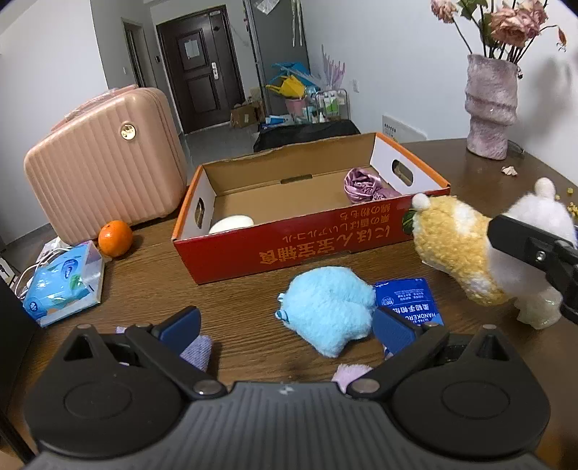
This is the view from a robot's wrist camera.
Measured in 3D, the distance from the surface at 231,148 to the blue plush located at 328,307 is 321.1cm.
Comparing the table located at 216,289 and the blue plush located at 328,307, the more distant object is the table.
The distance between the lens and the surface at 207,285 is 31.3cm.
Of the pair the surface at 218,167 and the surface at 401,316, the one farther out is the surface at 218,167.
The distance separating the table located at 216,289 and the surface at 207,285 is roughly 1.6cm.
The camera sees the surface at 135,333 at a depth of 8.4cm.
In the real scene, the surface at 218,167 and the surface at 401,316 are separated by 41.2cm, point to point.
